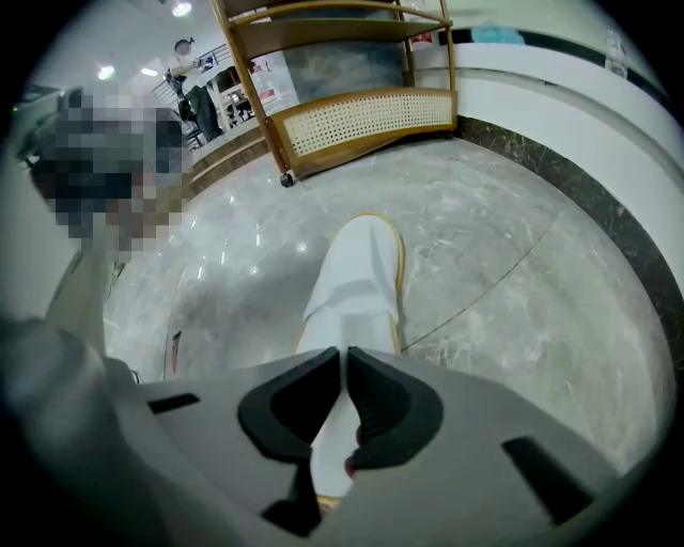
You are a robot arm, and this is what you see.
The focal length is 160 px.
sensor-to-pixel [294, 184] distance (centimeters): 44.4
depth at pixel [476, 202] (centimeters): 24.8
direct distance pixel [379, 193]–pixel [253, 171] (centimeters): 76.0
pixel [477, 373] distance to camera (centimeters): 11.5
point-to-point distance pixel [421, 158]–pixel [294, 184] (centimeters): 38.8
